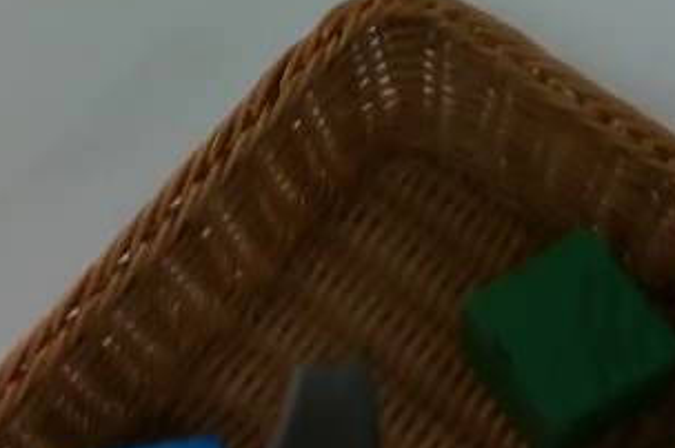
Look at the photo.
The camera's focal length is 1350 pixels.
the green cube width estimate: 6.1 centimeters
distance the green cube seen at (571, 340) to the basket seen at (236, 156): 12.2 centimeters
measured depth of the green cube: 41.2 centimeters
